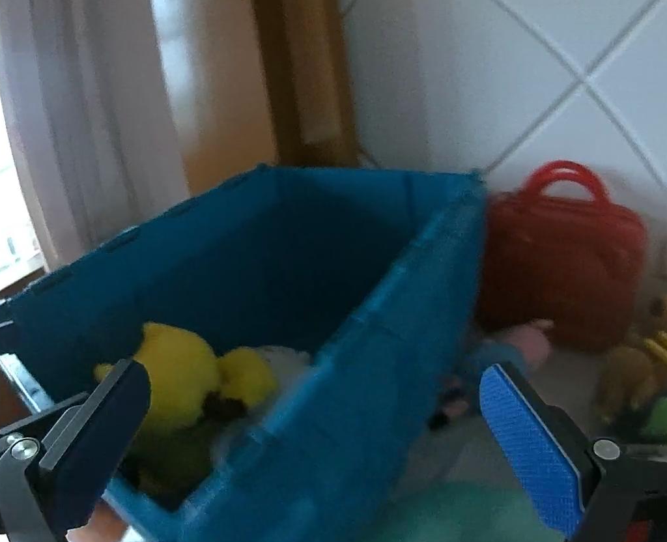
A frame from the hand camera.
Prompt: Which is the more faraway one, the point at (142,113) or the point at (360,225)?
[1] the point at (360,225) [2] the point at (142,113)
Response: 2

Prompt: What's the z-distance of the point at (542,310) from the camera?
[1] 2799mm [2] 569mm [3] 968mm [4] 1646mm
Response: 2

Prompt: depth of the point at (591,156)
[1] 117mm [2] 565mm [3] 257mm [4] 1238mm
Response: 2

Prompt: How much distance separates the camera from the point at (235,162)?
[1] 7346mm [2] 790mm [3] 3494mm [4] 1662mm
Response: 2

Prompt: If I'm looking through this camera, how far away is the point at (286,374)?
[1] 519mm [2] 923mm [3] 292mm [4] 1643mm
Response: 1

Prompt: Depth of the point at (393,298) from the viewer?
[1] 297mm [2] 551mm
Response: 1

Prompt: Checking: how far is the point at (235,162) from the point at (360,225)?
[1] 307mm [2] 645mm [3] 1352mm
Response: 1

